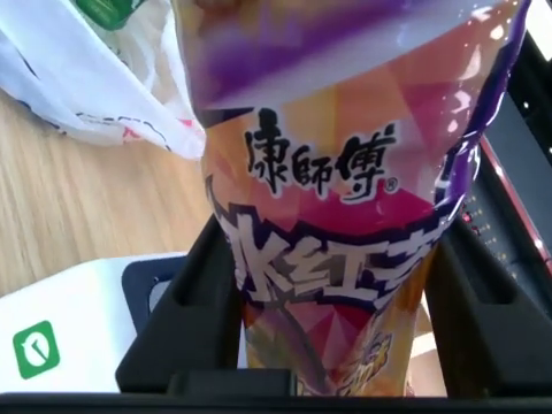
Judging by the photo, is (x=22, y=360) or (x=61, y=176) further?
(x=61, y=176)

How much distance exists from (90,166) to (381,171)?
0.248 metres

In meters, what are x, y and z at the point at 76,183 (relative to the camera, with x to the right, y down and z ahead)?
(-0.124, -0.015, 0.244)

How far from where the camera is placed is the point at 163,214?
1.042ft

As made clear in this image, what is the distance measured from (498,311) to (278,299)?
0.045m

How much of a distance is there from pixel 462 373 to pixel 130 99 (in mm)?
237

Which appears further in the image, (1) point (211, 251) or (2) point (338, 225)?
(1) point (211, 251)

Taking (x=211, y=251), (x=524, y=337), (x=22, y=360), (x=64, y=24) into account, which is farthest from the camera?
(x=64, y=24)

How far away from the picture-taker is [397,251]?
0.233ft

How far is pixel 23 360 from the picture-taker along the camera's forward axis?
0.476 ft

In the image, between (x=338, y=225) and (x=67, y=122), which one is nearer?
(x=338, y=225)

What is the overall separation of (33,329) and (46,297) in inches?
0.48

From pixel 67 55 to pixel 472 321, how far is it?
24.1 cm

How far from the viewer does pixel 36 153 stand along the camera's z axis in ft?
0.738

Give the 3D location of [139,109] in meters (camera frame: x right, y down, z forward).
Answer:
(-0.088, -0.063, 0.251)

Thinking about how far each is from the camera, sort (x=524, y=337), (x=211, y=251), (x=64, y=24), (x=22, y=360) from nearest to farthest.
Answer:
(x=524, y=337), (x=211, y=251), (x=22, y=360), (x=64, y=24)

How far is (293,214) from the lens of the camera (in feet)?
0.218

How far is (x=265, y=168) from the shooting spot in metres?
0.063

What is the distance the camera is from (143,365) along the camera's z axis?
2.66 inches

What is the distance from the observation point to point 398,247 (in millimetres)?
71

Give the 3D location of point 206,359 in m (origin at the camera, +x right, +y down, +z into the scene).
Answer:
(-0.012, 0.027, 0.069)

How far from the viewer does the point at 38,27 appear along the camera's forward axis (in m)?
0.210

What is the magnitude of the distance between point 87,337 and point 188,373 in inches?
3.86
